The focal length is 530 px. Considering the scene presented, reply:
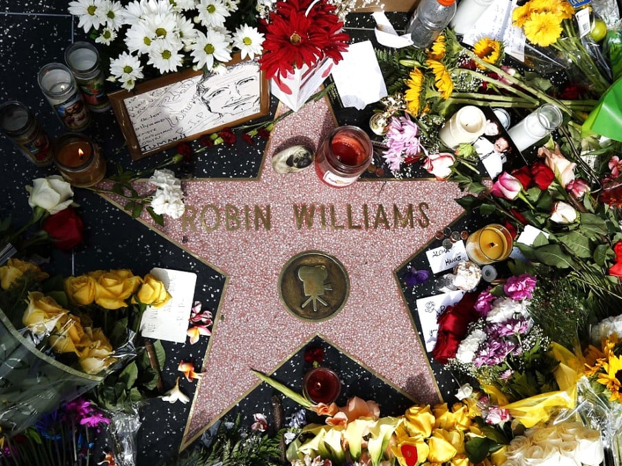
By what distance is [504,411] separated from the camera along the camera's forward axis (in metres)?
1.10

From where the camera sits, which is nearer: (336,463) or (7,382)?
(7,382)

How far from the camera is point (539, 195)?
123 cm

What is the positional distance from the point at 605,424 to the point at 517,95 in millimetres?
772

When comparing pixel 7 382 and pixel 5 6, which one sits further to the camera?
pixel 5 6

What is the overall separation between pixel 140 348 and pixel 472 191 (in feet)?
2.73

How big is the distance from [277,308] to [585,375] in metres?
0.64

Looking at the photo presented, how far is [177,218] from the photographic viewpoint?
3.83ft

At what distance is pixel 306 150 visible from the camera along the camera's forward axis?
1.21 meters

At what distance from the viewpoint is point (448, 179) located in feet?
4.19

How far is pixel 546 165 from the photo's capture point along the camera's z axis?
1239 mm

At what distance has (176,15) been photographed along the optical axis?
0.93 metres

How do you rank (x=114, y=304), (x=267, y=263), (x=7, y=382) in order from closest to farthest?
(x=7, y=382) → (x=114, y=304) → (x=267, y=263)

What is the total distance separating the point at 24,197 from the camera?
1.12 metres

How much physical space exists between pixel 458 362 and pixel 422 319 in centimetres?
12

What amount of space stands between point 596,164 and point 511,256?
0.32 meters

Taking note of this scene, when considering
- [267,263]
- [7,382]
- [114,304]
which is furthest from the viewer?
[267,263]

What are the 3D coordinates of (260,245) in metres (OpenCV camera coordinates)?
(-0.11, 0.03, 1.19)

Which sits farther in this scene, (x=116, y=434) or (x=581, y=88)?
(x=581, y=88)

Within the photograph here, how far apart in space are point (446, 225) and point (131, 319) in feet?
2.43

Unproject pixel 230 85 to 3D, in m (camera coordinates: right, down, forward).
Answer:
(-0.16, -0.30, 1.06)

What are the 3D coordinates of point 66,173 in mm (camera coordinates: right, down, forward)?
(-497, -121, 1076)

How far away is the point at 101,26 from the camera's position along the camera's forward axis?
42.0 inches
